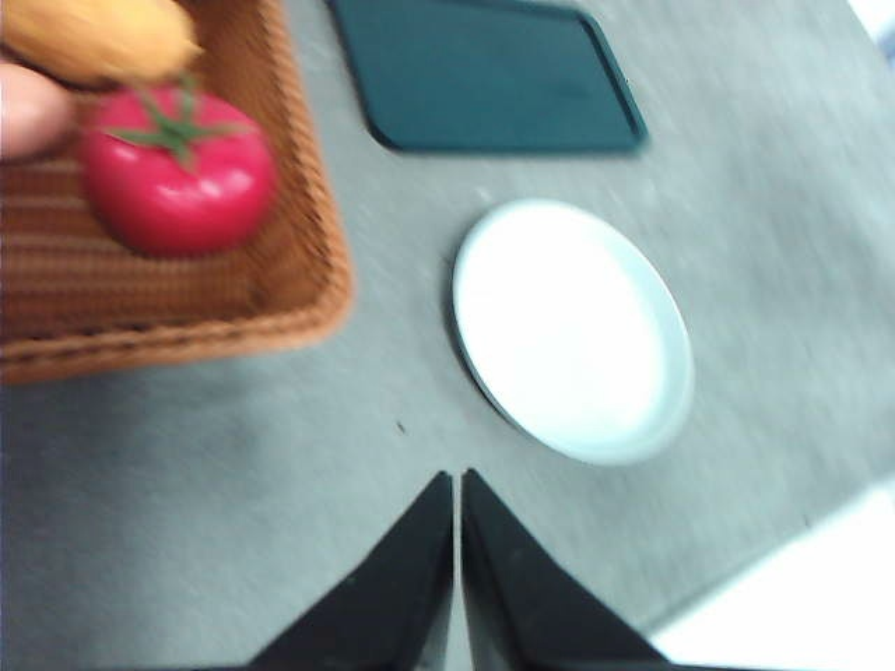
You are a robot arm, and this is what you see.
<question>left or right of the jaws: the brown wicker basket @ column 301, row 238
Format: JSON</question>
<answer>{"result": "left"}</answer>
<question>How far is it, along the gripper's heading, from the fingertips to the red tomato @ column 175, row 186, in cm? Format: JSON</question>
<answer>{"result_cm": 16.9}</answer>
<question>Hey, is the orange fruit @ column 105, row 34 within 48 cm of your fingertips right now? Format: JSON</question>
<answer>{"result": true}</answer>
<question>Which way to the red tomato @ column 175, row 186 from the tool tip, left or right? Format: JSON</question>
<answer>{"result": "left"}</answer>
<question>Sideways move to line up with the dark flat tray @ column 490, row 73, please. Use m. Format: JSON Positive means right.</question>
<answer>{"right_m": 0.024}</answer>
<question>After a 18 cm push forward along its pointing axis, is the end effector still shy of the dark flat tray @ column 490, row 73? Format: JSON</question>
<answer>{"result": true}</answer>
